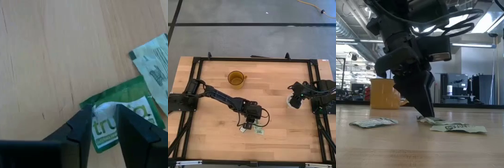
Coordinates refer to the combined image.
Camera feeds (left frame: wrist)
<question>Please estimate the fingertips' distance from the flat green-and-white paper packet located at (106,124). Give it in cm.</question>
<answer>1.0</answer>
